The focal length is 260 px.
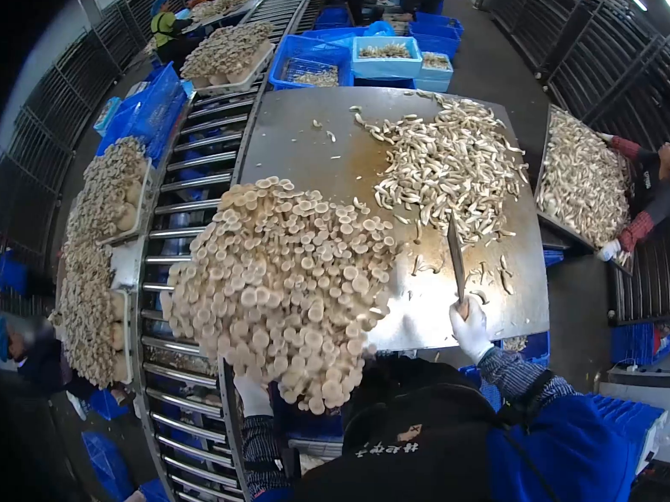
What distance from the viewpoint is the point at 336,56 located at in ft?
4.806

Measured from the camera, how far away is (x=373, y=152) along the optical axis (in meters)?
0.994

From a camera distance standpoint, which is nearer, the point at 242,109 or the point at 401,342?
the point at 401,342

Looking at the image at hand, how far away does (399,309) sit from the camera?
2.809 feet

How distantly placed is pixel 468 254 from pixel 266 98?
3.872 feet

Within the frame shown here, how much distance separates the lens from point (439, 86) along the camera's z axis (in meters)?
1.892

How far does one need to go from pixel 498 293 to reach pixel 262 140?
1.155 meters

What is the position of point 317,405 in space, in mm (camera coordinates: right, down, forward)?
(-41, 278, 414)

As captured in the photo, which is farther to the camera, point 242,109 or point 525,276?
point 242,109

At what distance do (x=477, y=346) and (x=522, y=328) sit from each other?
0.539 metres

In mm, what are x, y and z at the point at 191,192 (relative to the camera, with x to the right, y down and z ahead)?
(-954, -368, 1488)

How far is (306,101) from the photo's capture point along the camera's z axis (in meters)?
1.090

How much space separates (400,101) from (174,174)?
4.043 feet

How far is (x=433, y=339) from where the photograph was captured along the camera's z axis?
0.815 meters

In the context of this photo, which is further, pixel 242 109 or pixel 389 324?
pixel 242 109

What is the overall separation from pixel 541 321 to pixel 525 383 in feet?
2.074

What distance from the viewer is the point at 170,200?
1296 millimetres

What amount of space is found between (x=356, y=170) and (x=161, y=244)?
1.026 metres

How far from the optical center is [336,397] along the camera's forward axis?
403mm

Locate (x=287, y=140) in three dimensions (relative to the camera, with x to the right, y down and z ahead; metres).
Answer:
(-0.217, -0.470, 1.042)

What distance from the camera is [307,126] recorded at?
3.448 ft
